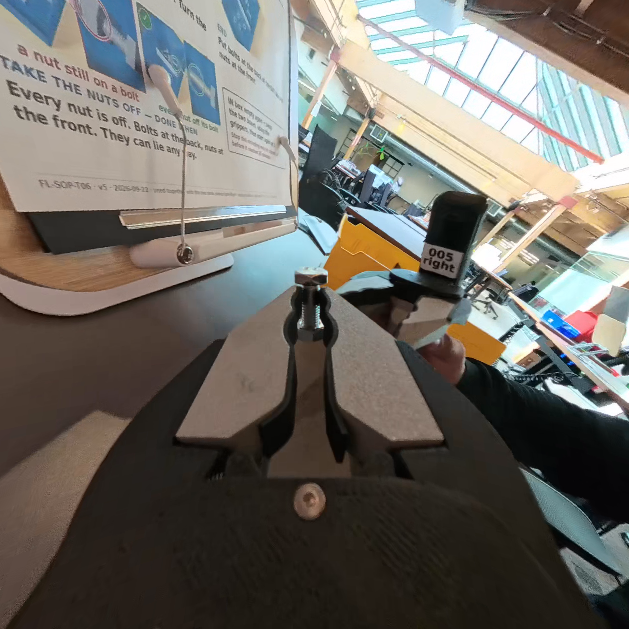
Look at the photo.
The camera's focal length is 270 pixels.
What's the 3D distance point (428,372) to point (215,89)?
0.225 m
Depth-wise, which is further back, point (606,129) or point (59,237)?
Point (606,129)
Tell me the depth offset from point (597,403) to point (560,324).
1.033 m
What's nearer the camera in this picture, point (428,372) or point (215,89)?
Point (428,372)
